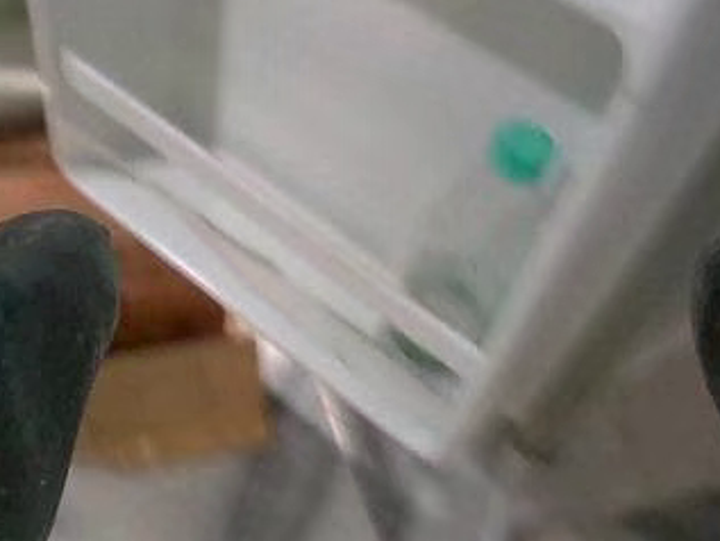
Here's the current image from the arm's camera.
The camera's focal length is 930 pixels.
**Question:** At which pixel can you see a green cap, and how far away, in m? If it isn't there, say "can't see it".
**Answer:** (521,151), 0.44 m

